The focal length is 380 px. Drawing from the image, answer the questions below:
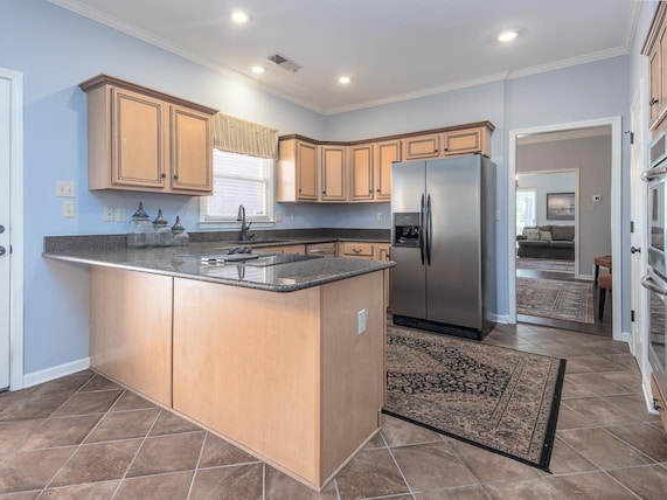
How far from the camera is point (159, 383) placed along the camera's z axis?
225 centimetres

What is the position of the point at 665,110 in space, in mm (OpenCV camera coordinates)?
(1602, -674, 1852)

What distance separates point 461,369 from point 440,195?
5.53 feet

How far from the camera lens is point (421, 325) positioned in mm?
3967

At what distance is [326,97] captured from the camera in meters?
4.83

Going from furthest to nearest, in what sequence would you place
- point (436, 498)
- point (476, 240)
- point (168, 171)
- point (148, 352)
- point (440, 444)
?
point (476, 240)
point (168, 171)
point (148, 352)
point (440, 444)
point (436, 498)

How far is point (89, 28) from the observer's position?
9.24ft

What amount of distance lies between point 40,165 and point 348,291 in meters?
2.33

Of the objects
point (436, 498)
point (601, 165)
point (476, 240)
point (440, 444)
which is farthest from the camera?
point (601, 165)

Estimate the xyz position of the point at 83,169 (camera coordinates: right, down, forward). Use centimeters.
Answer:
(-183, -59, 279)

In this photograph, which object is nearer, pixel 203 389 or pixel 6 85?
pixel 203 389

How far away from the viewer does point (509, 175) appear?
4048mm

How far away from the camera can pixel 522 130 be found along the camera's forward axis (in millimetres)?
4033

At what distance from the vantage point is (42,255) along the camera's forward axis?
259 cm

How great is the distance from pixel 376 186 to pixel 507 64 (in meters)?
1.85

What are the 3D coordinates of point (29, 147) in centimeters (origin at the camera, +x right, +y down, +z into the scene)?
(-200, -67, 251)

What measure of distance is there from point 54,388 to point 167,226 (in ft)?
4.57

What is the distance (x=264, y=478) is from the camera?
1641mm

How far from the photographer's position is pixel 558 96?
385cm

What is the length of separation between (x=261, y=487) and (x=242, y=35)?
128 inches

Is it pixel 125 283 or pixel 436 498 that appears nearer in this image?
pixel 436 498

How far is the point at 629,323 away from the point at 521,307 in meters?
1.39

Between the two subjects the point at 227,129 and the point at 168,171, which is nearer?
the point at 168,171
